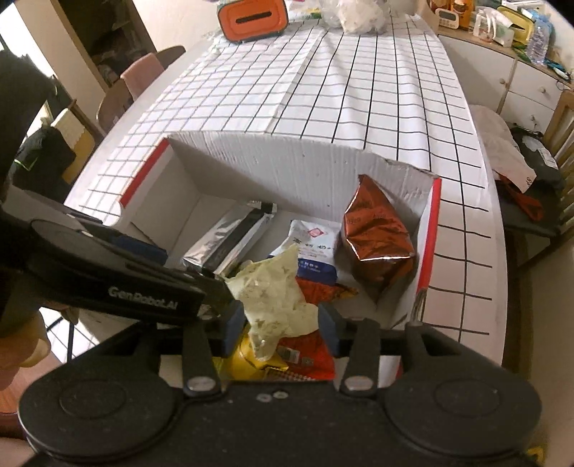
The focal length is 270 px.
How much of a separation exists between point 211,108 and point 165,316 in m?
0.462

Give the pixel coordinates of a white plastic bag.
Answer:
(358,14)

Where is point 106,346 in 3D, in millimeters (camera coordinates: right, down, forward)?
(-56, 32, 66)

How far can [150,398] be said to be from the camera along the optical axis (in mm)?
47

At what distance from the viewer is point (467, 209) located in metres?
0.268

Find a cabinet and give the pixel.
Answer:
(519, 83)

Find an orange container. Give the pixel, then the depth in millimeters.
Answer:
(253, 16), 525 millimeters

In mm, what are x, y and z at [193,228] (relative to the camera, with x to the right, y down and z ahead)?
(-114, -20, 325)

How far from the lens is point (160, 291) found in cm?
10.2

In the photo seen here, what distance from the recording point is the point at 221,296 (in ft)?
0.755

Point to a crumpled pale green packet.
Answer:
(276,295)

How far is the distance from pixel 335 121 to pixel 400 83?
0.183 metres

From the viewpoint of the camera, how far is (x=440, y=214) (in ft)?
0.897

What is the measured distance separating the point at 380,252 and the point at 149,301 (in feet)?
0.528

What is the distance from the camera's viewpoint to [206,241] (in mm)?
261

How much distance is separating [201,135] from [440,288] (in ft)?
0.955

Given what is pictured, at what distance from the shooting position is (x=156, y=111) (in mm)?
502

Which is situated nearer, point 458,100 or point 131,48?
point 458,100

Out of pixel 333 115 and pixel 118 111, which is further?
pixel 118 111

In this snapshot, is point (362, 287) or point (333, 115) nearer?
point (362, 287)

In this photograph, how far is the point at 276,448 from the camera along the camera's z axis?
0.039 m
